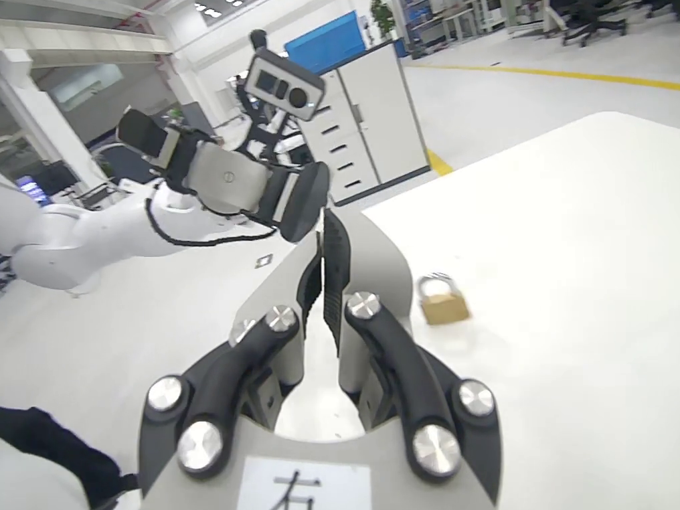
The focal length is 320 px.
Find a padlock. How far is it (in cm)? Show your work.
Location: (444, 300)
Endpoints: (420, 305), (461, 292)
Size in the image = sqrt((461 - 420)^2 + (305 - 292)^2) = 43 px
True size: about 4.1 cm
Distance = focal length * true size / size in the image = 320 * 4.1 / 43 = 30.5 cm
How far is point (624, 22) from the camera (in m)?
2.830
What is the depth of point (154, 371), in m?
1.783
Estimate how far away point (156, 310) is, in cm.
237.6
